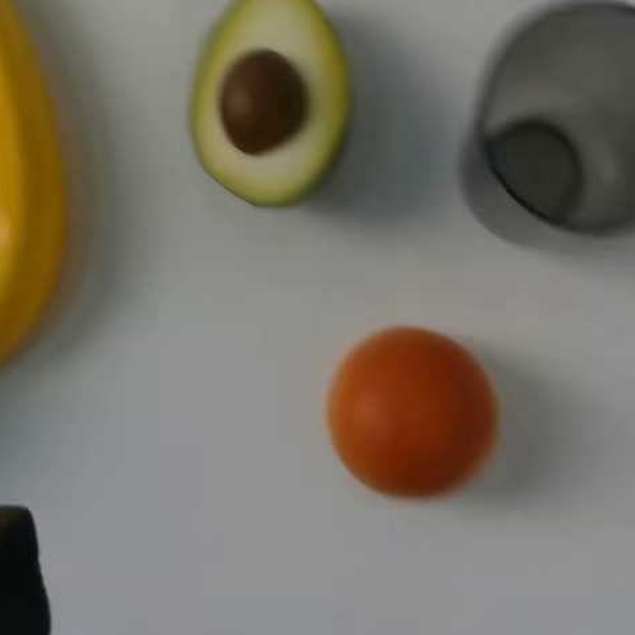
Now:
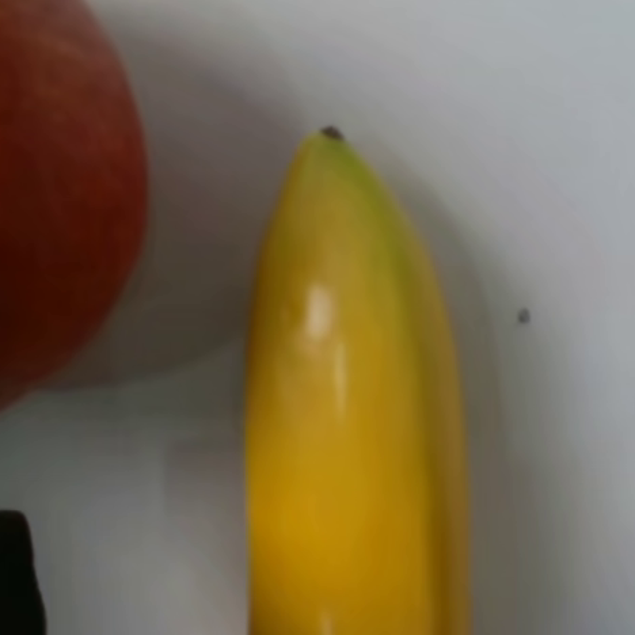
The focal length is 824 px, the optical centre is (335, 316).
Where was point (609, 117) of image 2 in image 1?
out of view
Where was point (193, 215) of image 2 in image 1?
out of view
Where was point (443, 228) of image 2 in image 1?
out of view
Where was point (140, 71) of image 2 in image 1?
out of view
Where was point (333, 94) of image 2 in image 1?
out of view
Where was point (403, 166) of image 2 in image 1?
out of view
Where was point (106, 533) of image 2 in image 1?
out of view
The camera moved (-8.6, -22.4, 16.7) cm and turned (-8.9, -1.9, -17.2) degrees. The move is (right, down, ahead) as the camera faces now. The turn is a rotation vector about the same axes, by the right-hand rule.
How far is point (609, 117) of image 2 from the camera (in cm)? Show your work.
Match in image 1: out of view, so can't triangulate
Depth: about 16.9 cm
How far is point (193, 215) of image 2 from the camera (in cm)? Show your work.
Match in image 1: out of view, so can't triangulate
Depth: about 16.1 cm
